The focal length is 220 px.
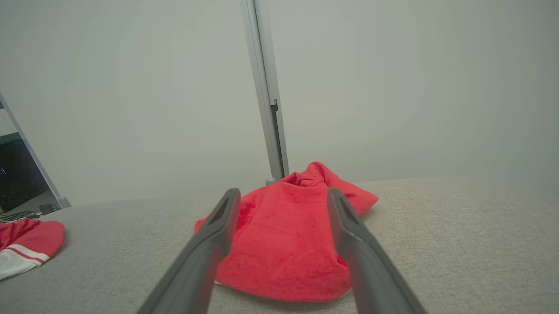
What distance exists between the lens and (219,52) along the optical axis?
0.619 m

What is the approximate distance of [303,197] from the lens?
270 mm

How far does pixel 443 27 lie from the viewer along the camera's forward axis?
52.5cm

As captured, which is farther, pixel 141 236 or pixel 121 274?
pixel 141 236

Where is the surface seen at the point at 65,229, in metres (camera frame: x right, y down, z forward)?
(-0.404, 0.105, 0.390)

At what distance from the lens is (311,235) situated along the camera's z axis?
0.215m

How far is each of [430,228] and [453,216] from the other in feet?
0.158

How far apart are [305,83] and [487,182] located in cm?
48.2

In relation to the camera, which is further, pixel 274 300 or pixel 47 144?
pixel 47 144

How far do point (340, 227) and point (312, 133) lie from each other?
628mm

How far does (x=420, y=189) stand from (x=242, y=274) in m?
0.332

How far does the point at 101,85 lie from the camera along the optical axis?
701 mm

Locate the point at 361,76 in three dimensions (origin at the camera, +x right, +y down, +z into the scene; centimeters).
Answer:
(23.1, -27.2, 60.1)

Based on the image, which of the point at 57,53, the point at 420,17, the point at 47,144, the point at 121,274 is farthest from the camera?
the point at 47,144

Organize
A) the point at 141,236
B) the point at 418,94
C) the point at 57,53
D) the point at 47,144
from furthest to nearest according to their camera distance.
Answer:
the point at 47,144 → the point at 57,53 → the point at 418,94 → the point at 141,236

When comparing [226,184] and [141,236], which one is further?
[226,184]

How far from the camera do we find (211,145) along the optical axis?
74.6 cm

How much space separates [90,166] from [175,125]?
1.472ft

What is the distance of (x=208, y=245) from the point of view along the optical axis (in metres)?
0.075

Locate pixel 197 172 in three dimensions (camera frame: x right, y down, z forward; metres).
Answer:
(-0.305, -0.005, 0.797)

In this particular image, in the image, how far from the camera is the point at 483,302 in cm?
17.4

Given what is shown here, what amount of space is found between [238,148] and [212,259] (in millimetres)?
685

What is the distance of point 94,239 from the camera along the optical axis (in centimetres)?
34.0
